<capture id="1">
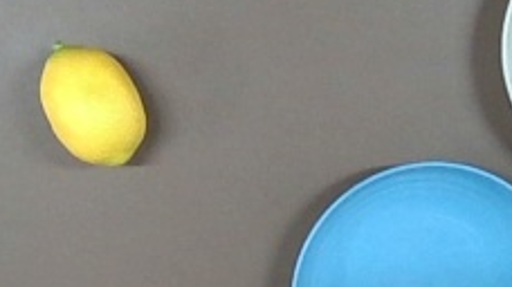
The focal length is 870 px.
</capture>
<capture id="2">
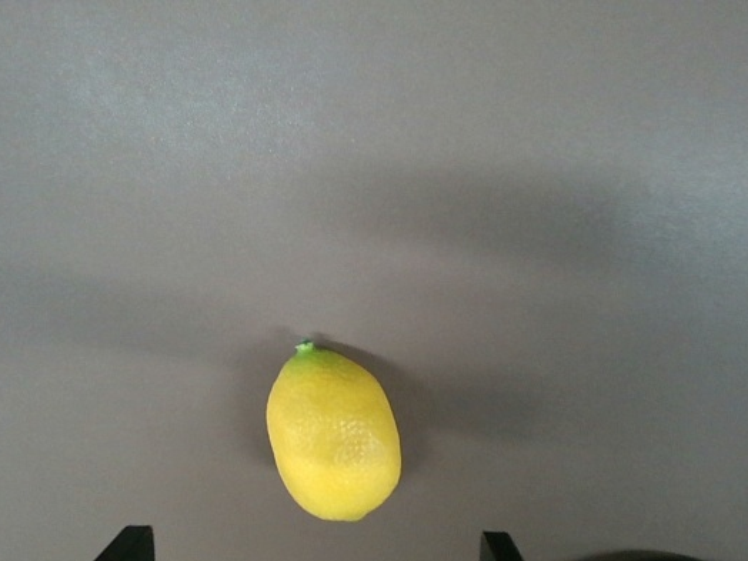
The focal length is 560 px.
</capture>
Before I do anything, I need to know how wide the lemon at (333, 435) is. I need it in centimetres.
6.1

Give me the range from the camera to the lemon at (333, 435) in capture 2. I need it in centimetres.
25.0

